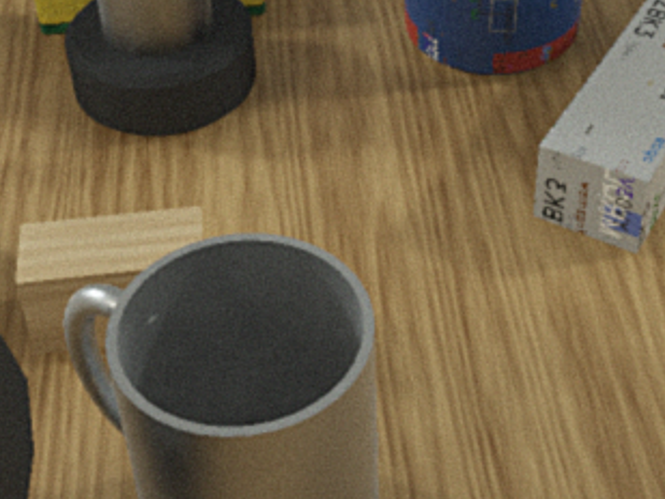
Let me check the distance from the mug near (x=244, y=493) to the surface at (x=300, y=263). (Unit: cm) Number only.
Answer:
7.4
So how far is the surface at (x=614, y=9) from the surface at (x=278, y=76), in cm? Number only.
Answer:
17.5
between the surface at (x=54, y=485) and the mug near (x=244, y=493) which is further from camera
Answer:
surface at (x=54, y=485)
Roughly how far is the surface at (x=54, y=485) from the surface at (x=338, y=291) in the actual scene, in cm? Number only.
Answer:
14.3
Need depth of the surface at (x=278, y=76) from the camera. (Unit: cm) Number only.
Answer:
64.1
